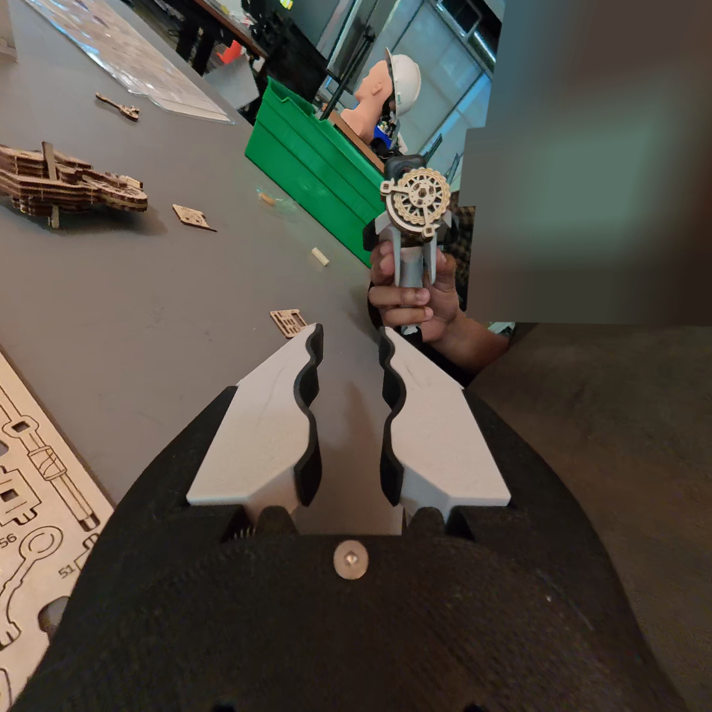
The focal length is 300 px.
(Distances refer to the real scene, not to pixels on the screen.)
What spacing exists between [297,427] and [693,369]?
0.815ft

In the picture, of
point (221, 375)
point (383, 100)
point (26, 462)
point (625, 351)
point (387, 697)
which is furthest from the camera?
point (383, 100)

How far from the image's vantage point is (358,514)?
0.613ft

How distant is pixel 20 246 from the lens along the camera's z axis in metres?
0.152

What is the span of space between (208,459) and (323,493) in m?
0.124

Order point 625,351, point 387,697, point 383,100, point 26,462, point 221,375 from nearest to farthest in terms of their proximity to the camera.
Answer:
point 387,697, point 26,462, point 221,375, point 625,351, point 383,100

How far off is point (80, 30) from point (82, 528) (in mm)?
551

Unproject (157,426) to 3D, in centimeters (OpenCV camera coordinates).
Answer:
(-9.4, 3.4, 14.2)

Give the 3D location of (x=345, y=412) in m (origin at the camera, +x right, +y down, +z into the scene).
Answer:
(-0.009, 0.045, 0.239)

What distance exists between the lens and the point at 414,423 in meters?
0.082

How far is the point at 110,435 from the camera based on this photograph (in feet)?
0.419

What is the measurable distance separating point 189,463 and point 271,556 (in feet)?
0.108

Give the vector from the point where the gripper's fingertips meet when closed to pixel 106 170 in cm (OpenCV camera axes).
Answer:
(-19.3, -12.9, 7.8)

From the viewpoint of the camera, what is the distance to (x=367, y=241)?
0.286 m

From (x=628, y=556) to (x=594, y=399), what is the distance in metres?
0.100

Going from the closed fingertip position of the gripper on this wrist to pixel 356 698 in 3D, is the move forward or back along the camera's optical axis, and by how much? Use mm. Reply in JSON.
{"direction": "back", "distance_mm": 115}

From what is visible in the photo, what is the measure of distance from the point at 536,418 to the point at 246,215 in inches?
13.92

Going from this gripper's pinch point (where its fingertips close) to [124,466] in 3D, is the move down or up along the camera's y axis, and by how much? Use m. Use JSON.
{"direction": "down", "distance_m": 0.061}

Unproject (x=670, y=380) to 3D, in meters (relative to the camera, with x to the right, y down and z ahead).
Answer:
(0.200, 0.016, 0.190)

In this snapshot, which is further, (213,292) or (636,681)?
(213,292)

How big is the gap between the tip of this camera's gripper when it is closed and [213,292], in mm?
134

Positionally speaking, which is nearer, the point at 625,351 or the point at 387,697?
the point at 387,697

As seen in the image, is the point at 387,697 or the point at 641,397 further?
the point at 641,397

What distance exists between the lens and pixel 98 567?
5.2cm

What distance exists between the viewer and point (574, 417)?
8.46 inches

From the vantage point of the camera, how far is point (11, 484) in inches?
3.89

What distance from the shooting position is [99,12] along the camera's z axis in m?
0.427
